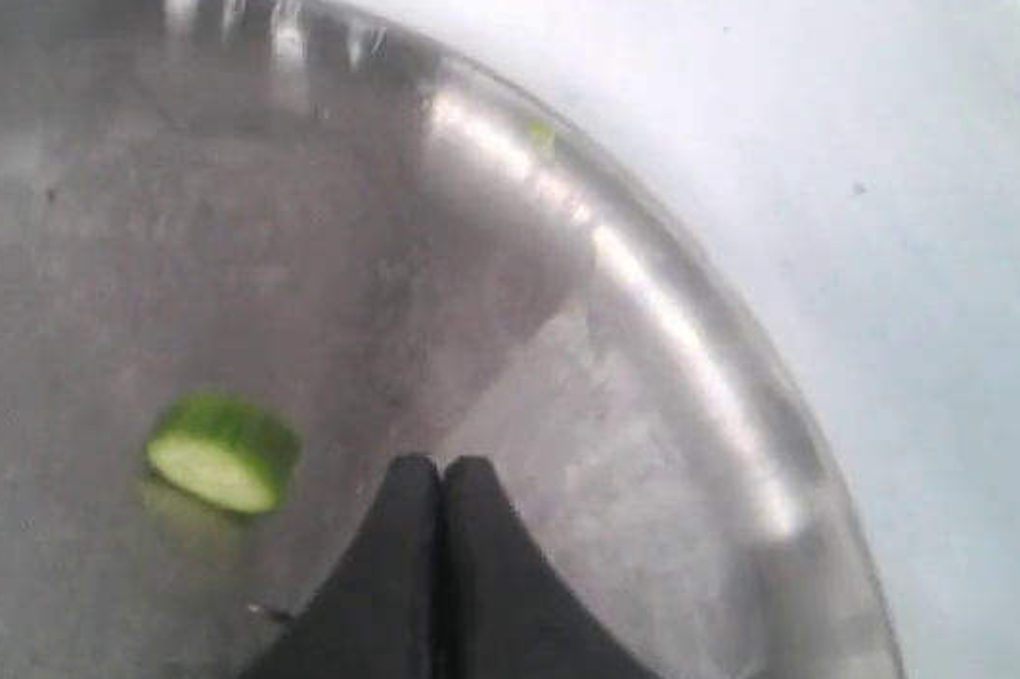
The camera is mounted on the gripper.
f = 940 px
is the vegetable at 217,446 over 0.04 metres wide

no

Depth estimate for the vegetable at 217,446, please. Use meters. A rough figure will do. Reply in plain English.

The estimated depth of the vegetable at 217,446 from the camera is 0.16 metres.

